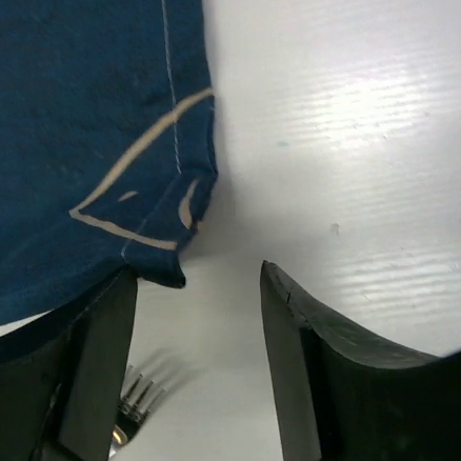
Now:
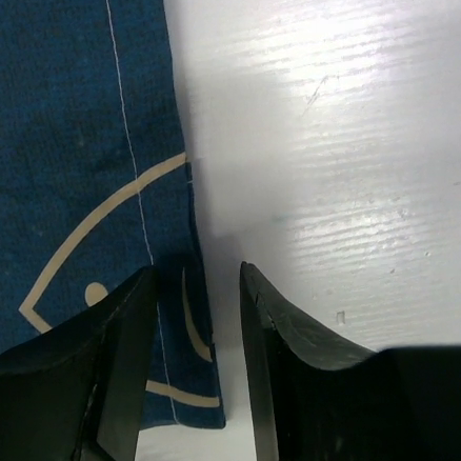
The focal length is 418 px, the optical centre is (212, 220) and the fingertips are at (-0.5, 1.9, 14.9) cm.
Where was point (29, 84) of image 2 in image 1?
[103, 42]
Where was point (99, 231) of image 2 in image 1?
[144, 154]
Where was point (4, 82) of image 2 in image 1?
[86, 42]
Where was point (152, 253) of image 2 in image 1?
[180, 168]
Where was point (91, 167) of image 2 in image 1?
[141, 102]
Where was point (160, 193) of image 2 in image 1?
[190, 117]
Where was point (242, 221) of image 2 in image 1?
[254, 154]
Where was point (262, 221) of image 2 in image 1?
[269, 146]
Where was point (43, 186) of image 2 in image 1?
[106, 119]
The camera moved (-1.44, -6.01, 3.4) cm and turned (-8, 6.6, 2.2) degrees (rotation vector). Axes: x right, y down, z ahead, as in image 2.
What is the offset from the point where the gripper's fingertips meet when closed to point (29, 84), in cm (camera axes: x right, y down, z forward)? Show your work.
In image 1: (103, 42)
Lens distortion: small
With the camera's turn undone = (103, 42) rotated by (8, -6.6, -2.2) degrees = (30, -35)
Disparity in y = -35 - 84 = -119 px
Pixels from centre = -35 - 220 = -255 px
Depth = (focal length · move down - pixels from centre · move ahead) / disparity = (418 · (-6.01) - (-255) · 3.4) / (-119) = (-2512.18 - (-867)) / (-119) = -1645.18 / (-119) = 13.8 cm
Right of the camera = (x - centre x) · depth / focal length = (29 - 212) · 13.8 / 418 = -6.0 cm
Down from the camera = (y - centre y) · depth / focal length = (84 - 220) · 13.8 / 418 = -4.5 cm
Offset = (right, down, depth) - fingertips = (-6.0, -4.5, 13.8) - (-0.5, 1.9, 14.9) = (-5.5, -6.4, -1.1) cm
Would the fingertips close on that exact spot? no
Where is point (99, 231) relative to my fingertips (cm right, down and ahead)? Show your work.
In image 1: (144, 154)
Lens distortion: small
With the camera's turn undone = (144, 154) rotated by (8, -6.6, -2.2) degrees = (86, 94)
Disparity in y = 94 - 231 = -137 px
Pixels from centre = 94 - 220 = -126 px
Depth = (focal length · move down - pixels from centre · move ahead) / disparity = (418 · (-6.01) - (-126) · 3.4) / (-137) = (-2512.18 - (-428.4)) / (-137) = -2083.78 / (-137) = 15.2 cm
Right of the camera = (x - centre x) · depth / focal length = (99 - 212) · 15.2 / 418 = -4.1 cm
Down from the camera = (y - centre y) · depth / focal length = (231 - 220) · 15.2 / 418 = 0.4 cm
Offset = (right, down, depth) - fingertips = (-4.1, 0.4, 15.2) - (-0.5, 1.9, 14.9) = (-3.6, -1.5, 0.3) cm
Would the fingertips close on that exact spot? maybe
